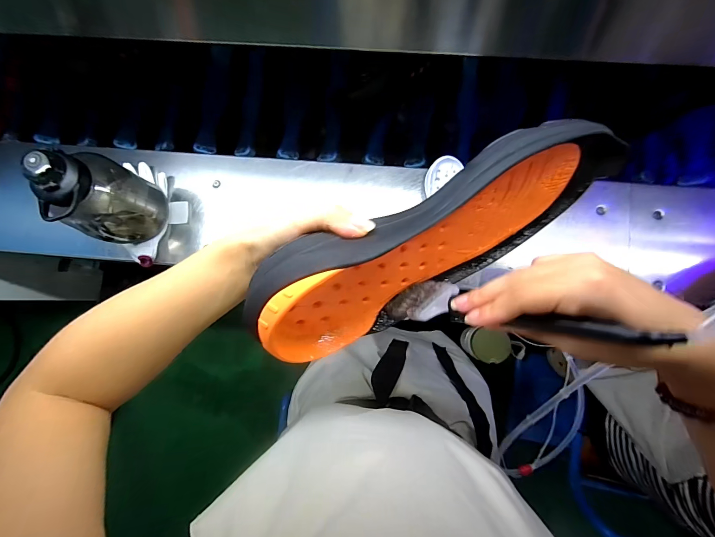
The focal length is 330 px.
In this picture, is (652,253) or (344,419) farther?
(652,253)

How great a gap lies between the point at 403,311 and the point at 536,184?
0.153m

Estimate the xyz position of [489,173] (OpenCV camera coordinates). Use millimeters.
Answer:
(92, -66, 227)

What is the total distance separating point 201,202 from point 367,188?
34.0 cm

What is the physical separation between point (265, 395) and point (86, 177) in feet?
3.204

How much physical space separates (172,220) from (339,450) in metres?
0.606

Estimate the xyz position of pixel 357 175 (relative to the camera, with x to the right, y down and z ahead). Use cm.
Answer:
(0.0, -18.6, 65.8)

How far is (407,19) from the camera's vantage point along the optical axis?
626 millimetres

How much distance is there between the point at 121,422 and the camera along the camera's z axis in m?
1.225

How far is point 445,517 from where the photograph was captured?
174 mm

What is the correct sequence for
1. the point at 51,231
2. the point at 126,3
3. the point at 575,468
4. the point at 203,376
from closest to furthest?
the point at 126,3
the point at 51,231
the point at 575,468
the point at 203,376

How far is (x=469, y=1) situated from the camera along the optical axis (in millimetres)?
624

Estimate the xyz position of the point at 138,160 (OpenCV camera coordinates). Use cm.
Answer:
(-44.3, -21.8, 66.1)

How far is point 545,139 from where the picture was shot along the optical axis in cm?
23.2

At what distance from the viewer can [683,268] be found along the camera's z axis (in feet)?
2.031

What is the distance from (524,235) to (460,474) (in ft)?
0.697

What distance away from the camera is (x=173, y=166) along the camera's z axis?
2.187 feet

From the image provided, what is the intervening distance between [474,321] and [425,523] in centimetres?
11.9

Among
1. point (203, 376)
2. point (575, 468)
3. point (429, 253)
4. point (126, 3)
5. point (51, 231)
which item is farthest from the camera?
point (203, 376)

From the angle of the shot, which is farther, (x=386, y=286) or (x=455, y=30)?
(x=455, y=30)

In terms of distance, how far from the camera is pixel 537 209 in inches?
11.66

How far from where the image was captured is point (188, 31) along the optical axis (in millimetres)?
585

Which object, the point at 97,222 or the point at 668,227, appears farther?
the point at 668,227
